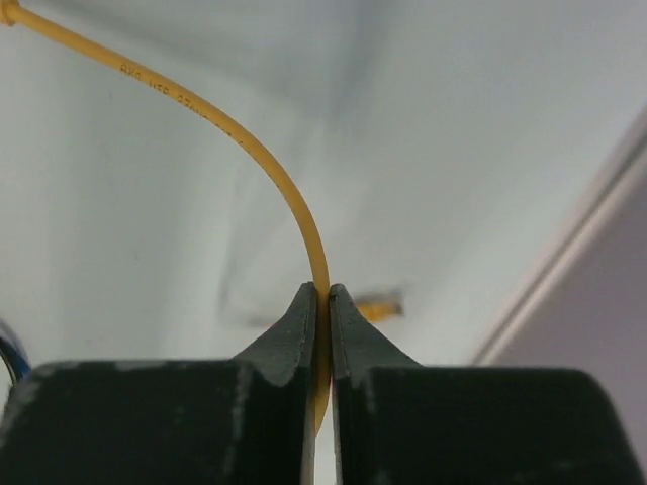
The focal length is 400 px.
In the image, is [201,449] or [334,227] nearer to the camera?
[201,449]

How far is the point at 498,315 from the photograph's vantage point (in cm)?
27.6

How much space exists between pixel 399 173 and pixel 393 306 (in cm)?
9.6

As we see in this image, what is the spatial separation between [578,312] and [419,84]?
20.3cm

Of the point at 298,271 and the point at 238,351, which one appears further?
the point at 298,271

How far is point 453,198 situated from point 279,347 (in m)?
0.16

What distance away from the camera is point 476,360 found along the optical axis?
305 millimetres

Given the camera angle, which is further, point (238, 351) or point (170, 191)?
point (170, 191)

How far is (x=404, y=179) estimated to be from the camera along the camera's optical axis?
0.678 feet

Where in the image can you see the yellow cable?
[270, 170]

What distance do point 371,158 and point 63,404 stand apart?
0.593 feet

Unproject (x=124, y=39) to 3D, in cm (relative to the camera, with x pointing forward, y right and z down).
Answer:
(15.6, -8.1, -8.2)

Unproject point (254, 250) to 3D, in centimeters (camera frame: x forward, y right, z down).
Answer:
(22.1, -4.1, 0.3)

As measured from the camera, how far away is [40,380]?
0.109 ft

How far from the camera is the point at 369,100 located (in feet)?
0.59

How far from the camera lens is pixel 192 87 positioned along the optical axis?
16.9 cm

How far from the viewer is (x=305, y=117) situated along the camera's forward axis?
18.2 cm

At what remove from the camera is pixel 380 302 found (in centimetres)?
25.8
